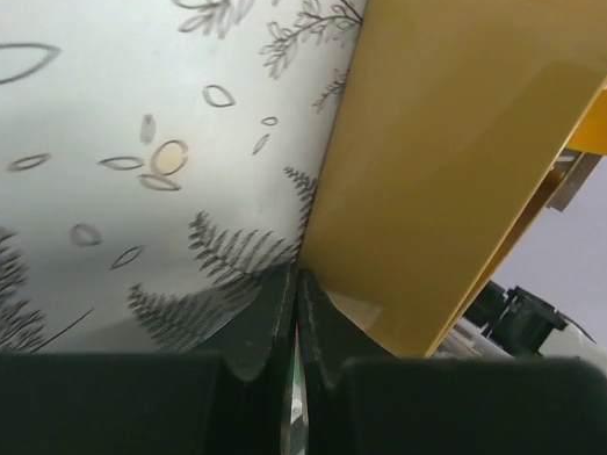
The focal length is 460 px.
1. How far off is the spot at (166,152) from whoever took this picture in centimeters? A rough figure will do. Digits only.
8
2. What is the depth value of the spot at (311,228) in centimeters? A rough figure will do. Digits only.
14
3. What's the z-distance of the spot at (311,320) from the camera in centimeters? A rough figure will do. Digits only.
10
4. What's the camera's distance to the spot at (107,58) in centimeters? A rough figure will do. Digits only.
6
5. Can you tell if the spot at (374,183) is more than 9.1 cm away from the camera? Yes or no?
yes
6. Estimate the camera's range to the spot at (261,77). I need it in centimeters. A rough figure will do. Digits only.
9
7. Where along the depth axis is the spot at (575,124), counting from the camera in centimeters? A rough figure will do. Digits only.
9
